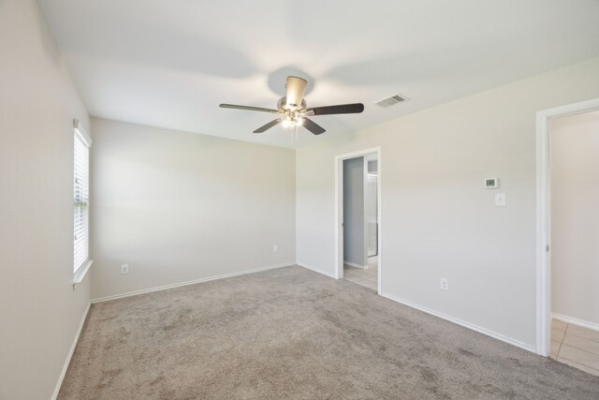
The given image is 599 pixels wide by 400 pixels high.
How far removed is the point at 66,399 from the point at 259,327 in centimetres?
147

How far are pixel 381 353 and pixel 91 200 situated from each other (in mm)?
3771

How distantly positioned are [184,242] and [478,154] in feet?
13.3

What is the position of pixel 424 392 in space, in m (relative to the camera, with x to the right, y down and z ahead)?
(0.87, 1.33, 1.70)

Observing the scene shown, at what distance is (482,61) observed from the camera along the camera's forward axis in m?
1.95

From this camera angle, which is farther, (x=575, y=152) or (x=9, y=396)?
(x=575, y=152)

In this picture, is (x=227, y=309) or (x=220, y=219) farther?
(x=220, y=219)

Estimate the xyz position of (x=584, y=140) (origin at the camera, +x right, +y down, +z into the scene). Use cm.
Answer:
(302, -62, 260)

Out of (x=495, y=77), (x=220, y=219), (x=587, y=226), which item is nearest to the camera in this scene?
(x=495, y=77)

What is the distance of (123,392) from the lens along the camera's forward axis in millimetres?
1699

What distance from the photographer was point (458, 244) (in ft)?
8.73

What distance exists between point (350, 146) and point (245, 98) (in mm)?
1937

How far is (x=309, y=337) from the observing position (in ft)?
7.79

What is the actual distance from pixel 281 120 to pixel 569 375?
122 inches

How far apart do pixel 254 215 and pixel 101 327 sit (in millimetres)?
2574

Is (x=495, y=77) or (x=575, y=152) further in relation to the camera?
(x=575, y=152)

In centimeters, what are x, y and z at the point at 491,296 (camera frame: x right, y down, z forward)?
(188, 94, 240)

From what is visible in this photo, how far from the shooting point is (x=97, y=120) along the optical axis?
10.6 feet

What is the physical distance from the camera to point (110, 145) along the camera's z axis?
3.30 metres

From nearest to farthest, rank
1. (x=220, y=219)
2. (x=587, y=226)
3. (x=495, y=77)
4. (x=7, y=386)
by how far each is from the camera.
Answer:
(x=7, y=386) < (x=495, y=77) < (x=587, y=226) < (x=220, y=219)

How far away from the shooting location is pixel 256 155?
4.61m

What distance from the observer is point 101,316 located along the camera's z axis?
9.18ft

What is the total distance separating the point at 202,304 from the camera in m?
3.12
